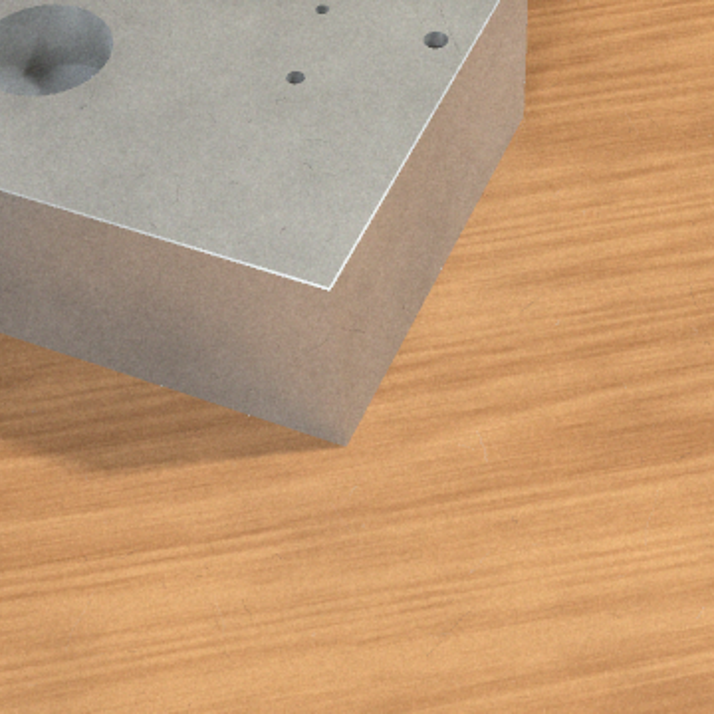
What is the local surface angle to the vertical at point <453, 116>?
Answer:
0 degrees.
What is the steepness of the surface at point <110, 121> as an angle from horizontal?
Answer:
0 degrees.
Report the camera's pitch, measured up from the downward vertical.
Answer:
38 degrees.
